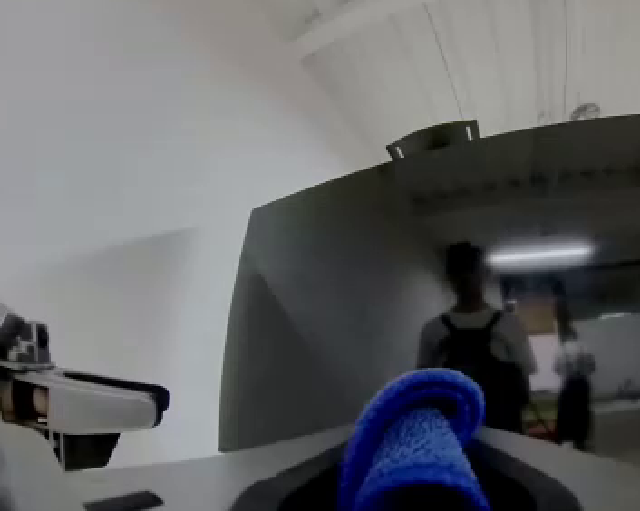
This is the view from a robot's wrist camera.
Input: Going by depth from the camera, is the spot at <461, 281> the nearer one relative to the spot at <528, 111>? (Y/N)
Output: Y.
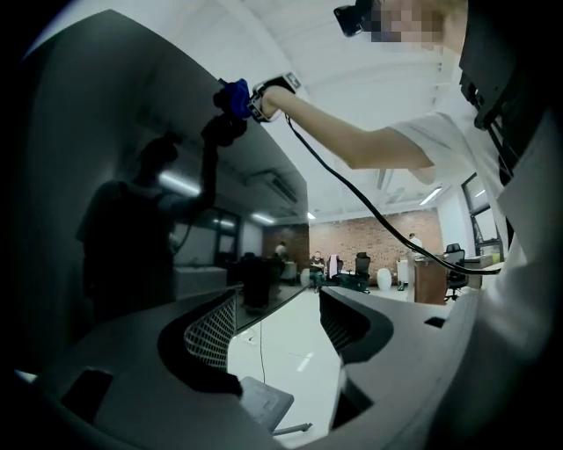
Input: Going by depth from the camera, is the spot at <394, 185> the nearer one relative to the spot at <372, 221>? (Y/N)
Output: Y.
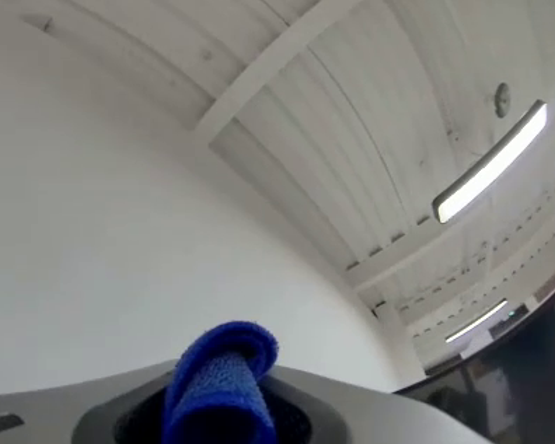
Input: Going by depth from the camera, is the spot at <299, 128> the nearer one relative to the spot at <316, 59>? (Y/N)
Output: N.
